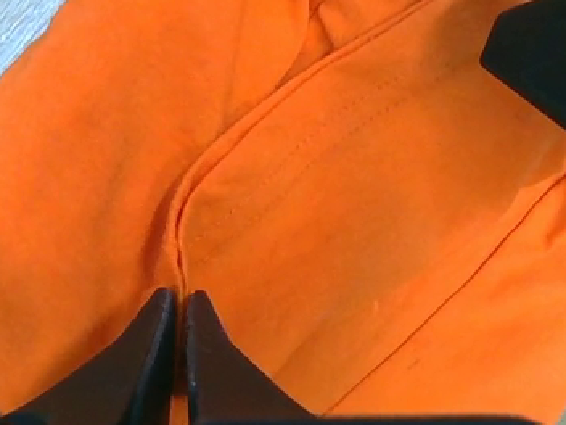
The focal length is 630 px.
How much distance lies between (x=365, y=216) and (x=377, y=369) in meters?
0.049

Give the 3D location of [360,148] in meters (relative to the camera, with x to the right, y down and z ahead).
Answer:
(0.021, -0.018, 0.180)

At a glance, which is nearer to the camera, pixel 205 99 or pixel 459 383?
pixel 205 99

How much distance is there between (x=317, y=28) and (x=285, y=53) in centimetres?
1.3

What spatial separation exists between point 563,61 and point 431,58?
5.3 cm

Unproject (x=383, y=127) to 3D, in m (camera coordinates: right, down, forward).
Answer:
(0.027, -0.023, 0.179)

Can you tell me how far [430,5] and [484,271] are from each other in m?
0.090

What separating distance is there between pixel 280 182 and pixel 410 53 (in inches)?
1.90

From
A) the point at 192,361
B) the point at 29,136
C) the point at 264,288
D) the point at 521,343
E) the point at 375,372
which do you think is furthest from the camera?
the point at 521,343

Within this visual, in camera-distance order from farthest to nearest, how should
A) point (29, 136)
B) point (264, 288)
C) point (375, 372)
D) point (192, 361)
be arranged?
1. point (375, 372)
2. point (264, 288)
3. point (29, 136)
4. point (192, 361)

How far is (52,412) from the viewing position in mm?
74

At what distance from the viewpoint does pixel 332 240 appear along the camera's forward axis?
0.589ft

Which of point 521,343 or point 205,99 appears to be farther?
point 521,343

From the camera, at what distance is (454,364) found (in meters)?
0.209

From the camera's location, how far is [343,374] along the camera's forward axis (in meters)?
0.190

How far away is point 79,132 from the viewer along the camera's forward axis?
149 millimetres

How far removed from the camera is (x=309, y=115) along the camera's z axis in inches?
6.80

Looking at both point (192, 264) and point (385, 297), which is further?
point (385, 297)

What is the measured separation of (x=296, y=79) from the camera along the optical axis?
0.564 ft

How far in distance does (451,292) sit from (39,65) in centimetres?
14.2

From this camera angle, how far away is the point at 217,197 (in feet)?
0.533

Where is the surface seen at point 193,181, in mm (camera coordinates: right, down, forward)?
(-23, -8, 160)

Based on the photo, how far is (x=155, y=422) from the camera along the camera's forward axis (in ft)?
0.309
